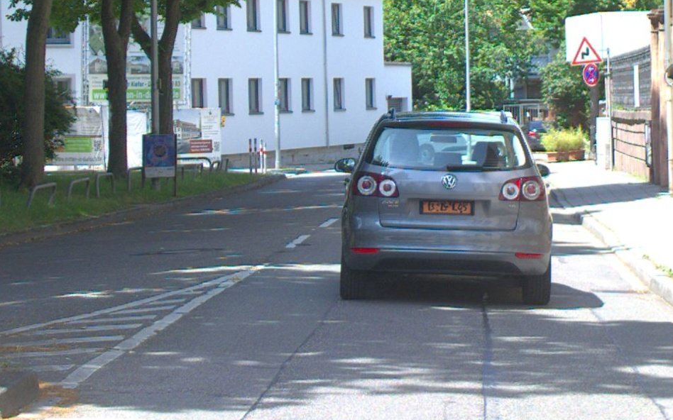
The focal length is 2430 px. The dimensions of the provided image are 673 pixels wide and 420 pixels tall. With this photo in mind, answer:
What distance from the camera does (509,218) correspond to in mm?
19123

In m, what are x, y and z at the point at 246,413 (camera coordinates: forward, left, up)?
(12.77, 0.47, -1.06)

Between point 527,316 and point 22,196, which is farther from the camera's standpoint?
point 22,196

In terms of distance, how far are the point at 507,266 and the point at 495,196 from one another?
55cm

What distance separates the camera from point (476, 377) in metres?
14.7

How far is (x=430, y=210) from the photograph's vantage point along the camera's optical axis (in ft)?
62.8

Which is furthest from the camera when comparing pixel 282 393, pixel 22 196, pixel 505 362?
pixel 22 196

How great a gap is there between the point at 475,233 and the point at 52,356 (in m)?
4.74

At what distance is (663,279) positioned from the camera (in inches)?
941

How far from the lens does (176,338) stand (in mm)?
16788

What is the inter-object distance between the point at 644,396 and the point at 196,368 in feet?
8.95

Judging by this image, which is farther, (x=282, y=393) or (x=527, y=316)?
(x=527, y=316)

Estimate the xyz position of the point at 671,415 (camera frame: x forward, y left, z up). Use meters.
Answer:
(13.33, -1.82, -1.11)

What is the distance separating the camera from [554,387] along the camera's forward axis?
14.4 m

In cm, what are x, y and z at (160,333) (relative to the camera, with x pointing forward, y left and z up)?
(1694, 123, -85)

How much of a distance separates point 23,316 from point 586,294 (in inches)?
237

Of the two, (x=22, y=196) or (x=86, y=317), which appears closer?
(x=86, y=317)

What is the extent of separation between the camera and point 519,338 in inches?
686

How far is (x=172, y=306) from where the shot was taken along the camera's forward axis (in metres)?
19.6

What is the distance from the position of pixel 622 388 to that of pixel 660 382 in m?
0.46

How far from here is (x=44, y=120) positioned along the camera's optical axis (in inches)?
1805

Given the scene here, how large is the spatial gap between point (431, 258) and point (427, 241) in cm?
14

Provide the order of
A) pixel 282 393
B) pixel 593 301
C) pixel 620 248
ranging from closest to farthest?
1. pixel 282 393
2. pixel 593 301
3. pixel 620 248
